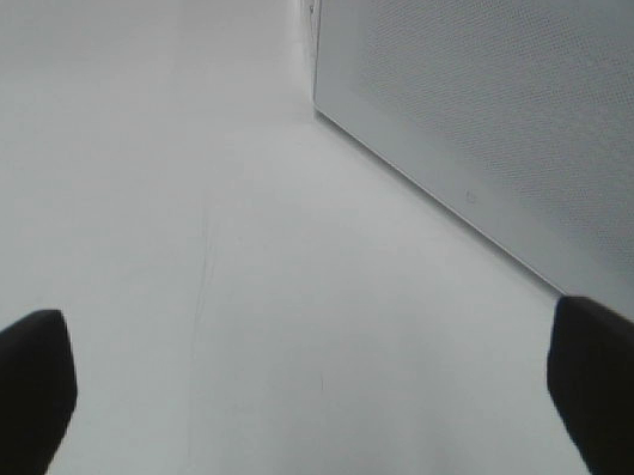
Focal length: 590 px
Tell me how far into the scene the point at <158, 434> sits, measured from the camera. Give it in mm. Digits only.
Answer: 372
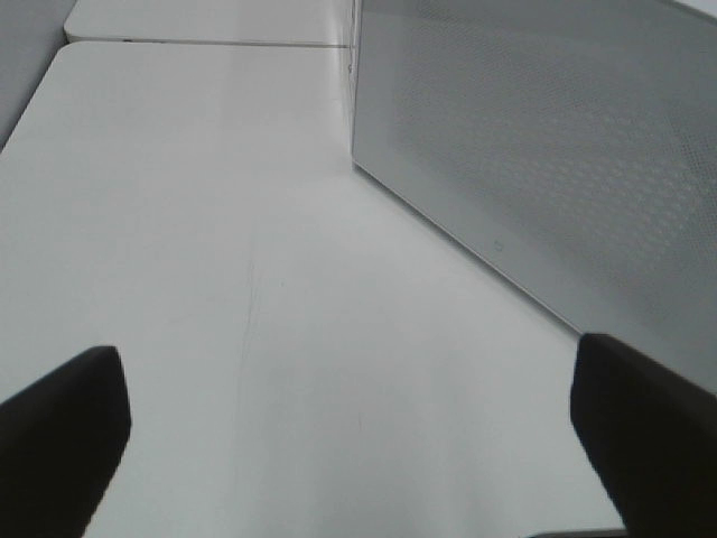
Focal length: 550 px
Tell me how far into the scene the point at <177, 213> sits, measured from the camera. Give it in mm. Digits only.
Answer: 520
